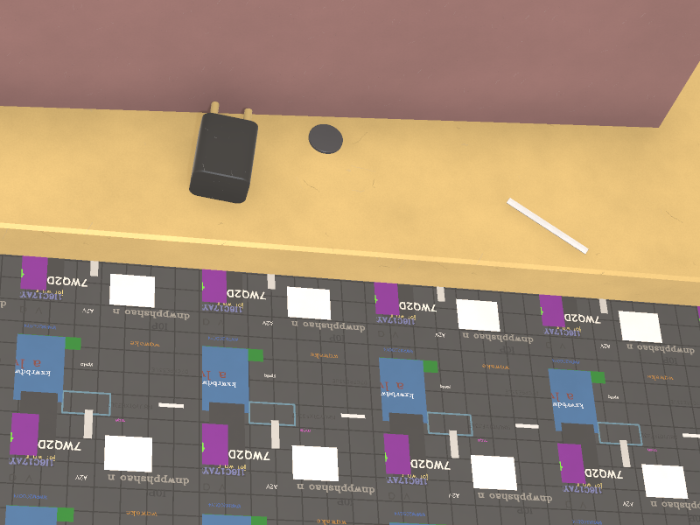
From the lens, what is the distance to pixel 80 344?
1.70 metres

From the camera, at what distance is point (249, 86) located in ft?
3.14

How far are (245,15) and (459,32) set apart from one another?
121mm

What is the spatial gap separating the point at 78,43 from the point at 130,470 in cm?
80.4

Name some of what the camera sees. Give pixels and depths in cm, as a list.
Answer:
- plug [224,157]: 92.9 cm

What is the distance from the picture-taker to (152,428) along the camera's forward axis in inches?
65.81

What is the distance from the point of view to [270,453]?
5.527ft

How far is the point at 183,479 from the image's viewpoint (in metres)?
1.65

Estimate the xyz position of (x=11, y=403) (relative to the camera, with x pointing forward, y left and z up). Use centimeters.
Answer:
(165.3, 32.8, -13.7)

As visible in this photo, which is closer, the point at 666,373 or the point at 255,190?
the point at 255,190

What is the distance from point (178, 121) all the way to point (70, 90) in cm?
6.4

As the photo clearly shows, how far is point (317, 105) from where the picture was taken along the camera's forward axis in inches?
38.58

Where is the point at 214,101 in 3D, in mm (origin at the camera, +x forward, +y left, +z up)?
(965, 77, 91)

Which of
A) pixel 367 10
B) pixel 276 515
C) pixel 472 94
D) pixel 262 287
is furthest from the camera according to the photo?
pixel 262 287

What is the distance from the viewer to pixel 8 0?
2.858 feet

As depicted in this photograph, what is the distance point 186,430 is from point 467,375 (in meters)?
0.31

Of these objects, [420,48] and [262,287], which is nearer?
[420,48]

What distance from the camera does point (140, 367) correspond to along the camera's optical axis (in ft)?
5.59
